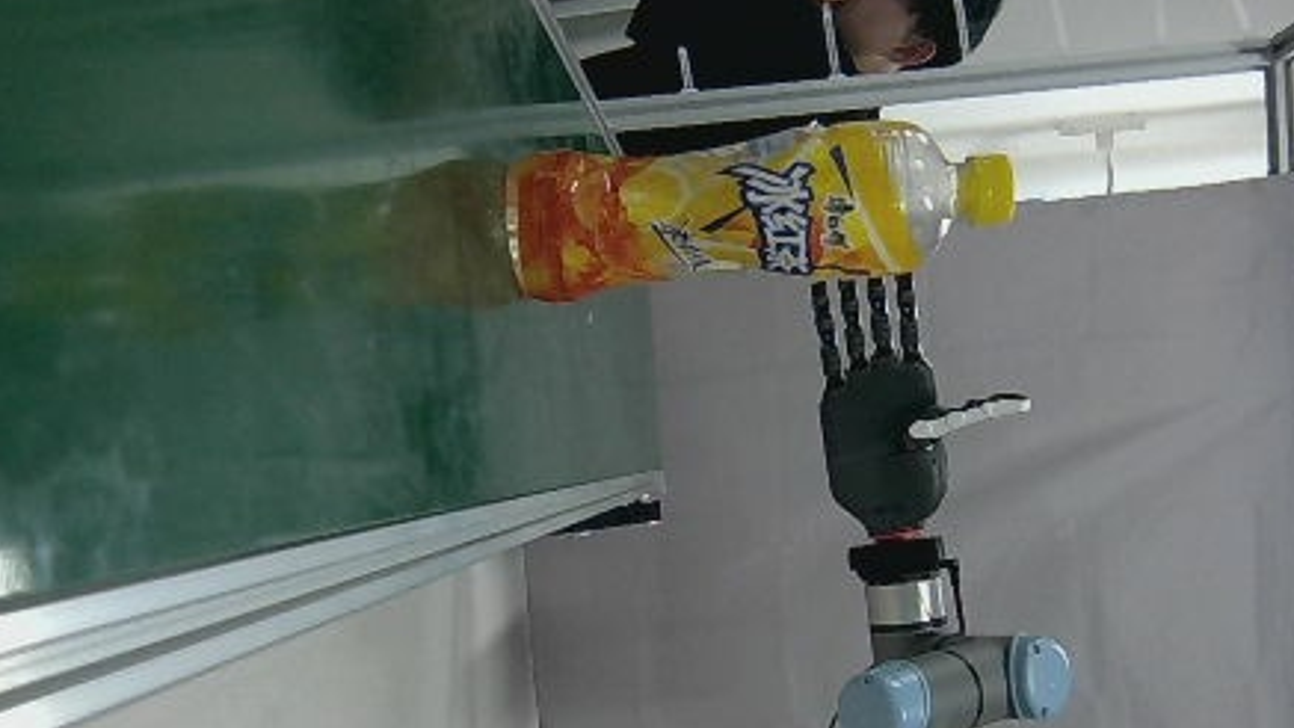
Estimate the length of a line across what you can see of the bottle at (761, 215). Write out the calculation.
Physical size ≈ 5.7 cm
Edges: (756, 141), (766, 271)
Size in pixels = √((766 - 756)² + (271 - 141)²) = 130 px
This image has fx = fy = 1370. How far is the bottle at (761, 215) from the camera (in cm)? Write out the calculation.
Depth = focal length × physical size / size in pixels = 1370 × 5.7 / 130 = 60.1 cm
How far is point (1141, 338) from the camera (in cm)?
155.7
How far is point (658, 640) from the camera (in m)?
1.620
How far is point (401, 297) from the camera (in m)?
0.392
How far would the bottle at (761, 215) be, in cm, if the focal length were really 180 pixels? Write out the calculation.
Depth = focal length × physical size / size in pixels = 180 × 5.7 / 130 = 7.9 cm
